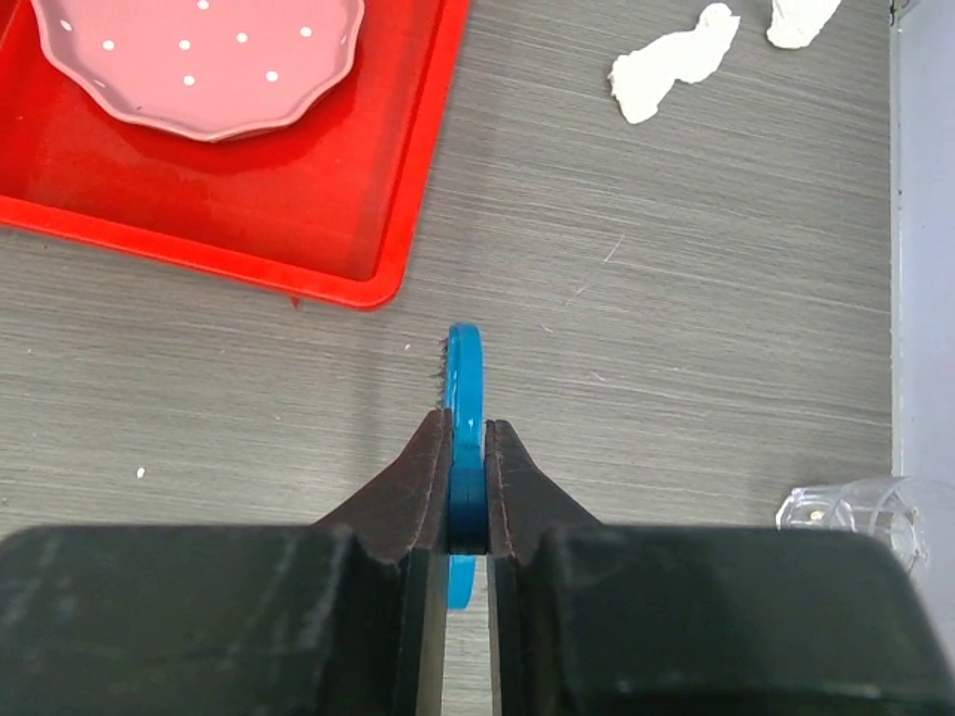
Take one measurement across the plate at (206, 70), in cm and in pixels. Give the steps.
Actual span ≈ 16.8 cm
Opposite edges: (61, 70), (349, 70)
Apparent span = 349 - 61 = 288 px
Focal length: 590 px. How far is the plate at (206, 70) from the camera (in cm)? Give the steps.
Depth = focal length · actual span / apparent span = 590 · 16.8 / 288 = 34.4 cm
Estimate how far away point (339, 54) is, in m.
0.385
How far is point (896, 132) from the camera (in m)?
0.494
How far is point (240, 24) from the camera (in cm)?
38.0
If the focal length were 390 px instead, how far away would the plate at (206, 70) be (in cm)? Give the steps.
Depth = focal length · actual span / apparent span = 390 · 16.8 / 288 = 22.8 cm
